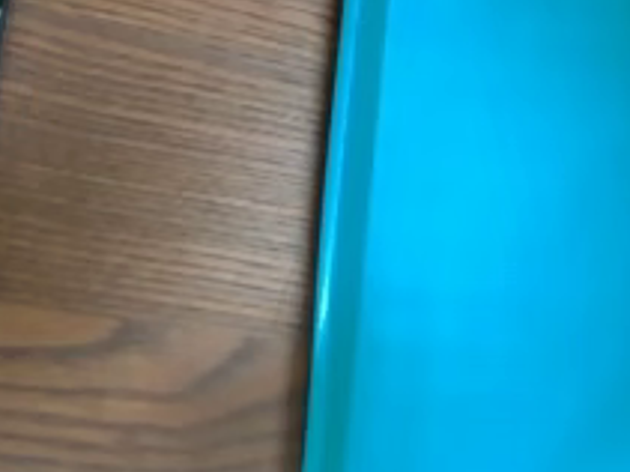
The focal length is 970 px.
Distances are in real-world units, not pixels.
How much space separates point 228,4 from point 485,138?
9.3cm

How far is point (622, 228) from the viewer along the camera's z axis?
0.328m

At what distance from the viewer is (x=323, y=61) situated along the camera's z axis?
1.040 ft

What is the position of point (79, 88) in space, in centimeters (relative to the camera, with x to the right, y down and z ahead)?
(-7.0, -4.5, 30.9)

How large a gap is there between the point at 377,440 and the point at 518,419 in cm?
4.9

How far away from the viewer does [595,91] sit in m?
0.327

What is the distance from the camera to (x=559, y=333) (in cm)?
32.6

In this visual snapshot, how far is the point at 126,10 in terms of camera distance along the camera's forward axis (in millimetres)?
310

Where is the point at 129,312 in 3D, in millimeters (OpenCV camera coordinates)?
(-55, 23, 311)

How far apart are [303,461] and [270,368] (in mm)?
31

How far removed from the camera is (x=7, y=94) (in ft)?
1.006

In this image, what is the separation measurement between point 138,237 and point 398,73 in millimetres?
97

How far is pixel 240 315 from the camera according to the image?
315 millimetres

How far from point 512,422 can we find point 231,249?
110mm

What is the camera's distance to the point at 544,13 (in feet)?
1.063

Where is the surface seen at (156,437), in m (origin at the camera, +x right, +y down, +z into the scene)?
(-0.047, 0.062, 0.313)

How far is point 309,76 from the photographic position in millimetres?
316

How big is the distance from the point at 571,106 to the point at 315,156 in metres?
0.090
